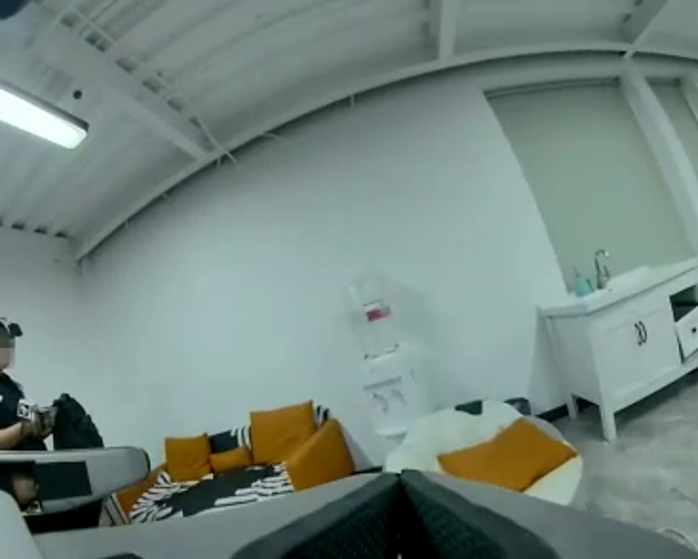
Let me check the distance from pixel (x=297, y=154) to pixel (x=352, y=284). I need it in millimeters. 1166
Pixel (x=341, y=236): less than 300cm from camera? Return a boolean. True
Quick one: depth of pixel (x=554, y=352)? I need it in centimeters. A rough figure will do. 152
